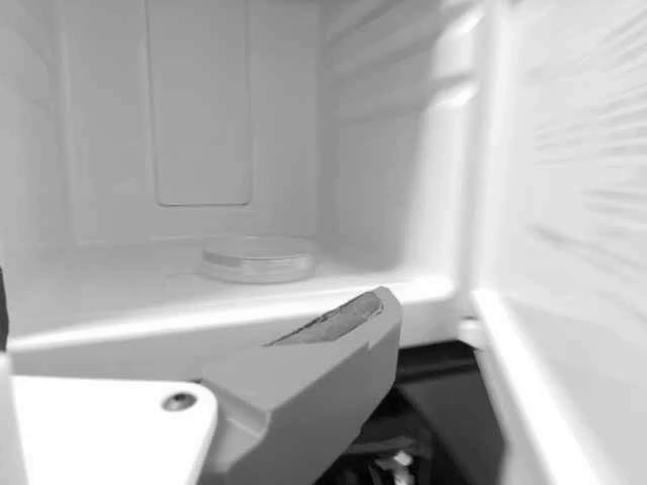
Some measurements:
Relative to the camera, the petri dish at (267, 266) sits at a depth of 13 in.
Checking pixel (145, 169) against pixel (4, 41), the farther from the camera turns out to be pixel (145, 169).
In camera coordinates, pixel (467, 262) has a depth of 12 in.
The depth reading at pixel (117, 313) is 10 in.
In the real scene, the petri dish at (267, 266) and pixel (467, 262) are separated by 5 in, point to point.
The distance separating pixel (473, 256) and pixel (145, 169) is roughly 13 in.
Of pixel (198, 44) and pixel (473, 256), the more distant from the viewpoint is pixel (198, 44).
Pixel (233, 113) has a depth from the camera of 19 in.
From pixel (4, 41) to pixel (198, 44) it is 7 in.
